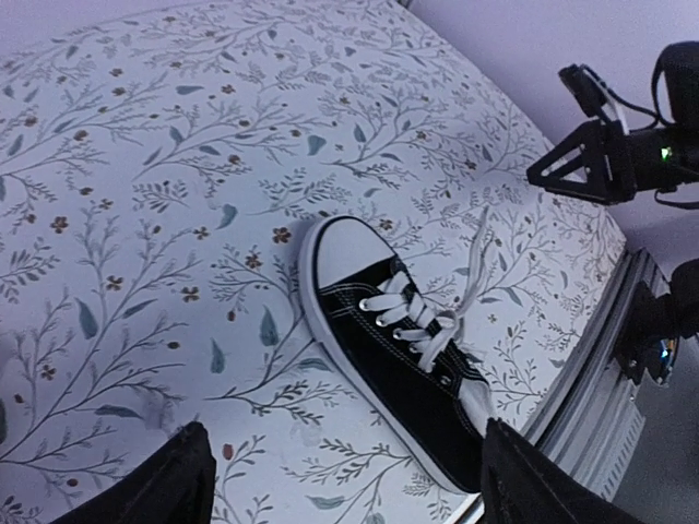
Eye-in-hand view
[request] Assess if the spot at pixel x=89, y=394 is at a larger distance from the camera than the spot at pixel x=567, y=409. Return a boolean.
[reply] False
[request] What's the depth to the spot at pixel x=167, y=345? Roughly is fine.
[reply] Roughly 24cm
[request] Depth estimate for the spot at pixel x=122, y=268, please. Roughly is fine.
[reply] Roughly 26cm
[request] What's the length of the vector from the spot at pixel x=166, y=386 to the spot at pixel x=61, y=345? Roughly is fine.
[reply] Roughly 9cm
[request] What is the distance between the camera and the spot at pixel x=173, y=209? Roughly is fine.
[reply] Roughly 29cm
